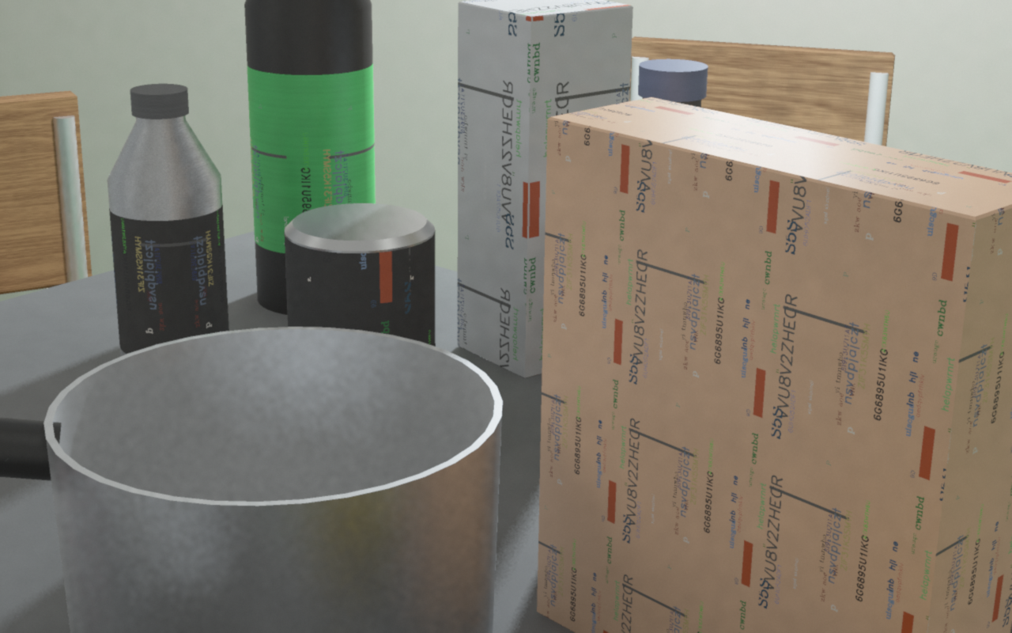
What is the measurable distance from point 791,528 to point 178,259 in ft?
1.39

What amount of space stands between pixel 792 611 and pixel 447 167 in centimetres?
275.7

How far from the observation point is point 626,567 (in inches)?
22.94

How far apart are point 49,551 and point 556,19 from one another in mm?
367

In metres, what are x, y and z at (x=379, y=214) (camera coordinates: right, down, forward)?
(-0.063, -0.051, 0.777)

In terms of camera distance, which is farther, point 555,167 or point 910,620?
point 555,167

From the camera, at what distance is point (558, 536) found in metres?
0.61

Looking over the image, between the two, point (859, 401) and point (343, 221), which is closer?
point (859, 401)

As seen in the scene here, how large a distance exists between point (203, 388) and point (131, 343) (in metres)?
0.20

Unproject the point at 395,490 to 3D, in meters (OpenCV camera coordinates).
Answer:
(-0.037, 0.058, 0.522)

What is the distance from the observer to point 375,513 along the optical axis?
0.52 metres

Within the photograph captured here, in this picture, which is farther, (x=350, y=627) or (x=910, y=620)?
(x=350, y=627)

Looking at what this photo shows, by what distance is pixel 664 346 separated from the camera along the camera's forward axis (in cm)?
54.3

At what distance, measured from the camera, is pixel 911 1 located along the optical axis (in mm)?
2867

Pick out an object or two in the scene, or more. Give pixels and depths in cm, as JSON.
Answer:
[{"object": "bottle", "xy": [166, 226], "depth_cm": 81.9}, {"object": "box", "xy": [507, 153], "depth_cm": 83.7}]

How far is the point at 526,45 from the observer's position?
31.74 inches

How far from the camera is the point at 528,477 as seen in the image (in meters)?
0.75

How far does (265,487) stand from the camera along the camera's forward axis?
0.68 metres
